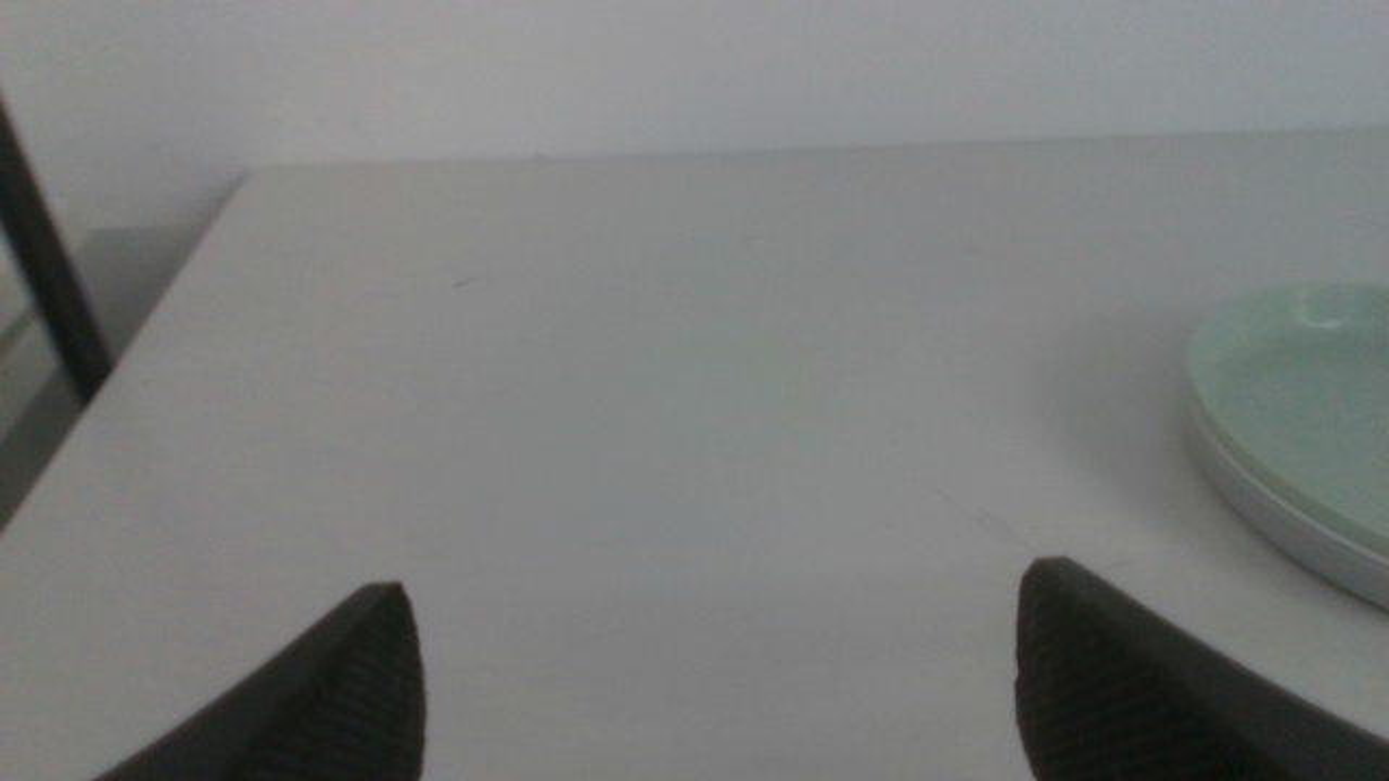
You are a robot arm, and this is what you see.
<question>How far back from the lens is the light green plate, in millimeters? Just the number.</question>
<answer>401</answer>
